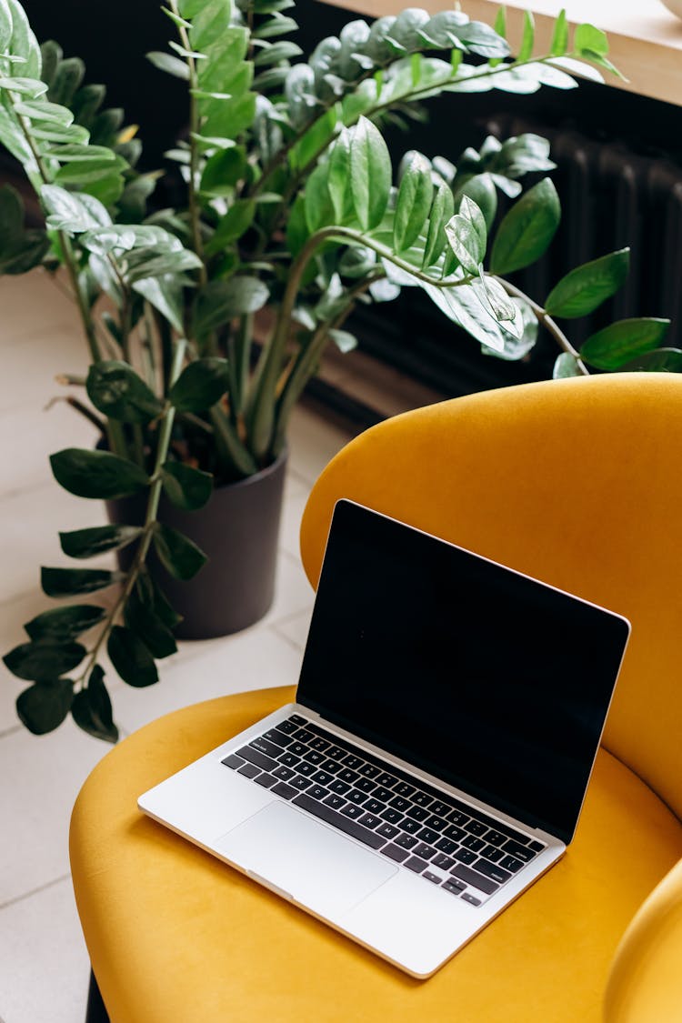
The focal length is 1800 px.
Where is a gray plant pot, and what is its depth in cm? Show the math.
Pixel: (227, 551)
Endpoints: (184, 637), (285, 451)
Size in the image = sqrt((285 - 184)^2 + (637 - 451)^2) = 212 px
True size ≈ 27.9 cm
Distance = focal length * true size / size in the image = 1800 * 27.9 / 212 = 236.9 cm
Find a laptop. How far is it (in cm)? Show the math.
Pixel: (413, 745)
Endpoints: (290, 900), (544, 586)
Size in the image = sqrt((544 - 290)^2 + (900 - 586)^2) = 404 px
True size ≈ 34.6 cm
Distance = focal length * true size / size in the image = 1800 * 34.6 / 404 = 154.2 cm
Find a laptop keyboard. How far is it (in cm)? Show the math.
Pixel: (385, 809)
Endpoints: (253, 742), (514, 874)
Size in the image = sqrt((514 - 253)^2 + (874 - 742)^2) = 292 px
True size ≈ 25.2 cm
Distance = focal length * true size / size in the image = 1800 * 25.2 / 292 = 155.3 cm
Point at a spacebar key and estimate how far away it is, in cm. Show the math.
Pixel: (338, 820)
Endpoints: (295, 798), (385, 844)
Size in the image = sqrt((385 - 295)^2 + (844 - 798)^2) = 101 px
True size ≈ 8.6 cm
Distance = focal length * true size / size in the image = 1800 * 8.6 / 101 = 153.3 cm
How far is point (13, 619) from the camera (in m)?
2.532
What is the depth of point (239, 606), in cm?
245.7
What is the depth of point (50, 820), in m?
2.139
